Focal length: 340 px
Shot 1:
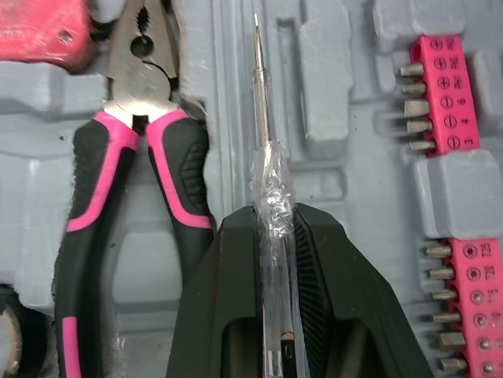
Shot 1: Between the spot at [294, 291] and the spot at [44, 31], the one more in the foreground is the spot at [294, 291].
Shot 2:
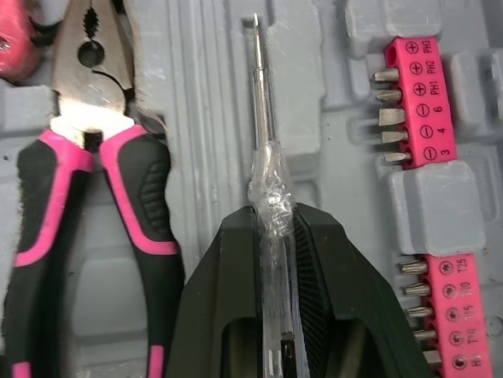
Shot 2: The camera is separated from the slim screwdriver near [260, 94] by 11.4 cm.
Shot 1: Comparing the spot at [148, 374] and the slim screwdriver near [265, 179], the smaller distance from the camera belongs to the slim screwdriver near [265, 179].
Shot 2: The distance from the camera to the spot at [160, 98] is 11.5 cm.
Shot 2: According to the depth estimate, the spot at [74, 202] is 10.8 cm from the camera.
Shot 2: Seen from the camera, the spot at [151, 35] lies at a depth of 11.6 cm.
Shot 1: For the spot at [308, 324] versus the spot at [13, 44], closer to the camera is the spot at [308, 324].
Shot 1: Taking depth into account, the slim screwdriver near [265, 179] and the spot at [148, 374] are 8.3 cm apart.
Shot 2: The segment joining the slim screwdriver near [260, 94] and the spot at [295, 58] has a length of 1.9 cm.
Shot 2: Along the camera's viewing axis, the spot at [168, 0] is 11.8 cm out.
